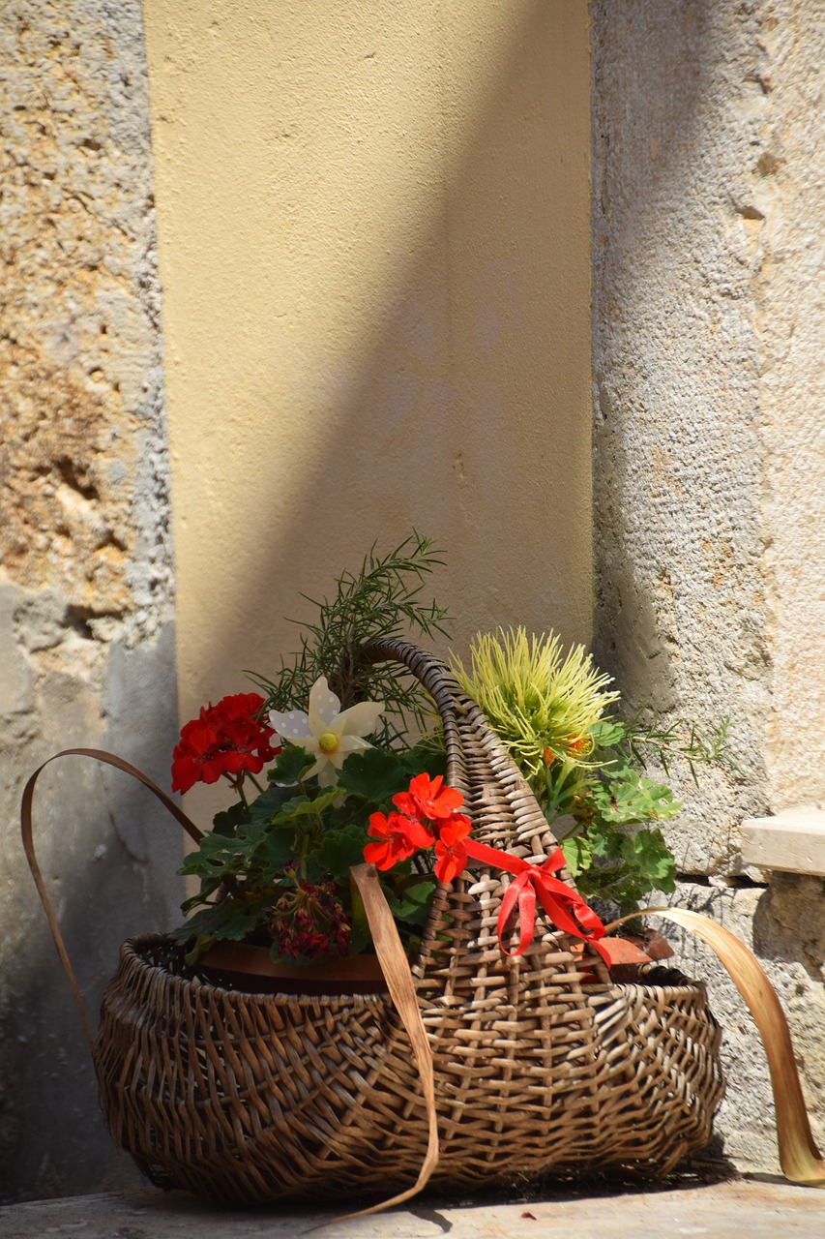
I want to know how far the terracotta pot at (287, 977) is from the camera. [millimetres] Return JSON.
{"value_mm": 1119}
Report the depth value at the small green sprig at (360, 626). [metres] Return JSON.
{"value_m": 1.365}
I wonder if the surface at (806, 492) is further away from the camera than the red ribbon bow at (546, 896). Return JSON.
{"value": true}
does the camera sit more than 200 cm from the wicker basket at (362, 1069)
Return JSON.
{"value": false}
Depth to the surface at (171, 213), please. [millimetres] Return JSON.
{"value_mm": 1431}
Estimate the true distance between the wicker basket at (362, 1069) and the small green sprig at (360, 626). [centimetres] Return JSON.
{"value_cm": 40.0}
